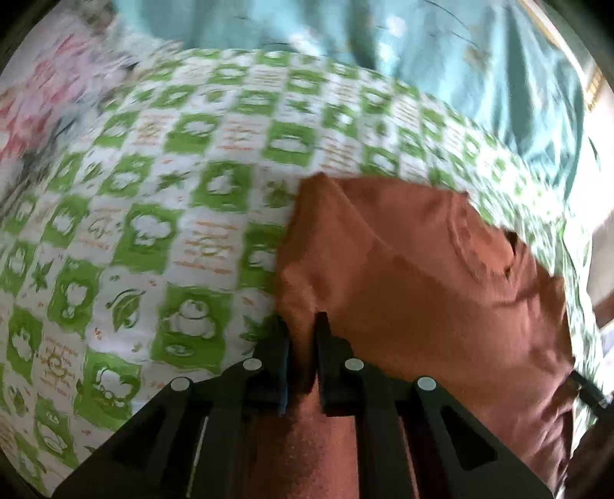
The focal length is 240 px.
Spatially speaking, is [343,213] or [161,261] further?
[343,213]

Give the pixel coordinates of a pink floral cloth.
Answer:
(46, 100)

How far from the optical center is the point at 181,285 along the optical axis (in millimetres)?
97

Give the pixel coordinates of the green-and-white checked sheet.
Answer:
[154, 200]

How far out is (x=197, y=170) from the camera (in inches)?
4.96

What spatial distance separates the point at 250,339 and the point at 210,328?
0.058 ft

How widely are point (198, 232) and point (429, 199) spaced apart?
0.15 m

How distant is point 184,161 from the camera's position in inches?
4.97

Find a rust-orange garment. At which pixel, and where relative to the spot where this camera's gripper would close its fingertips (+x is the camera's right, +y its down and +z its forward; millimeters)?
(422, 276), offset (67, -25, -10)

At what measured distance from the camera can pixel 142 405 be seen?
0.07 m

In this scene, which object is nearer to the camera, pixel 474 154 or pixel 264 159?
pixel 264 159

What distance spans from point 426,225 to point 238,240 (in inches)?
4.62

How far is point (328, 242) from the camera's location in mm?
117

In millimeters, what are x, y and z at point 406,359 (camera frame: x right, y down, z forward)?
(49, 48, 99)

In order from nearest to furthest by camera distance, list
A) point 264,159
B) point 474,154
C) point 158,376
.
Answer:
point 158,376 < point 264,159 < point 474,154

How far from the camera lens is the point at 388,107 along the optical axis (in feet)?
0.61

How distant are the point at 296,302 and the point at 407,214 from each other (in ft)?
0.31

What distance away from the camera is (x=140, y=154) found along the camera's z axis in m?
0.12

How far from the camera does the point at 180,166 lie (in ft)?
0.41

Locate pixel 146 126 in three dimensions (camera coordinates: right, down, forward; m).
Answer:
(-0.117, -0.099, 0.128)
